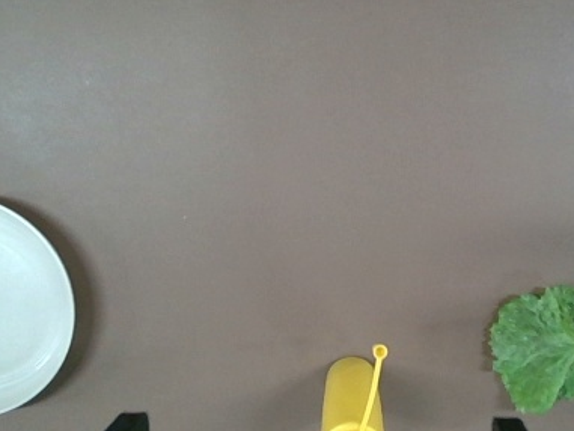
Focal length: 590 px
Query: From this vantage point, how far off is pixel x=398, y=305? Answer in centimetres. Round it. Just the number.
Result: 53
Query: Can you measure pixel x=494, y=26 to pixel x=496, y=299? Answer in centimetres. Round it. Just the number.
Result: 25
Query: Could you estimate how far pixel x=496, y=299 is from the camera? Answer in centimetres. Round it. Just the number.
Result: 52
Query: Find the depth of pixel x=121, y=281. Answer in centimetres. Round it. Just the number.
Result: 55
